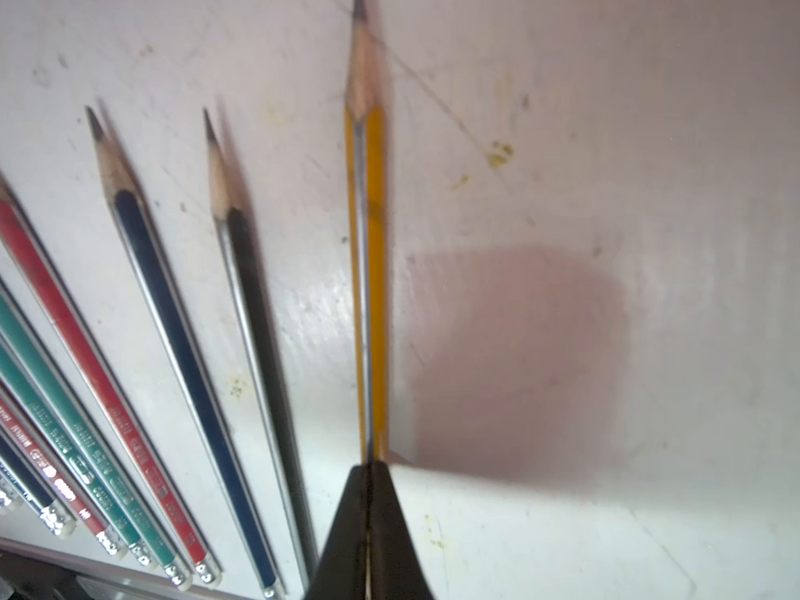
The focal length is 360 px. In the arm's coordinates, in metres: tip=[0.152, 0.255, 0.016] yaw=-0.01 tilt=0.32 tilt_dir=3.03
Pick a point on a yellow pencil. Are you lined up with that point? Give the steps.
Yellow pencil: at (363, 107)
Spot straight below the gripper: (382, 461)
Error right in the image ≈ -0.005 m
Error up in the image ≈ 0.085 m
Image right, in the arm's axes = (cos(yaw), sin(yaw)) = (cos(-0.01), sin(-0.01)) = (1.000, -0.010)
Image up, in the arm's axes = (-sin(yaw), cos(yaw)) = (0.010, 1.000)
Move = error right × image right + error up × image up = -0.005 × (1.000, -0.010) + 0.085 × (0.010, 1.000) = (-0.004, 0.085) m
Target = tip + move = (0.152, 0.255) + (-0.004, 0.085) = (0.148, 0.340) m
Distance to move = √((-0.004)² + 0.085²) = 0.085 m
Lined up (within 0.02 m)? 0.085 ≥ 0.02, so no
